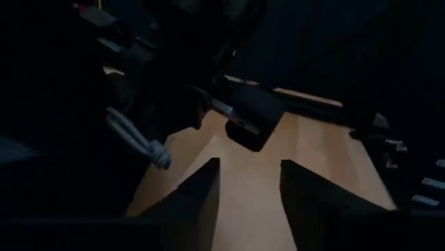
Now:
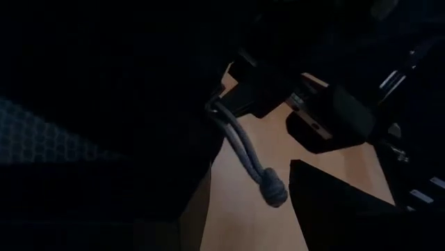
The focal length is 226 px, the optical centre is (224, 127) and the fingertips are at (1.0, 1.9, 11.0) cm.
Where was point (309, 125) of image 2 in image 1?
[237, 125]
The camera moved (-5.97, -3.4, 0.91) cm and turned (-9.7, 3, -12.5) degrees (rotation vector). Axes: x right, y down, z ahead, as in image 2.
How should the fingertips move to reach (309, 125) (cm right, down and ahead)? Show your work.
Match in image 1: (237, 125)
Lens distortion: small
Corrected for the turn = (237, 125) rotated by (9.7, -3, 12.5) degrees = (230, 88)
Shift in x = 230 − 309 = -79 px
Pixels from centre = 230 − 224 = 6 px
Depth = (focal length × move right − pixels from centre × move ahead) / shift = (226 × (-5.97) − 6 × 0.91) / (-79) = (-1349.22 − 5.46) / (-79) = -1354.68 / (-79) = 17.1 cm
Right of the camera = (x − centre x) × depth / focal length = (309 − 224) × 17.1 / 226 = 6.4 cm
Down from the camera = (y − centre y) × depth / focal length = (125 − 127) × 17.1 / 226 = -0.2 cm
From the fingertips = (right, down, depth) − fingertips = (6.4, -0.2, 17.1) − (1.0, 1.9, 11.0) = (5.4, -2.1, 6.1) cm
Would closing now pinch that exact spot? no
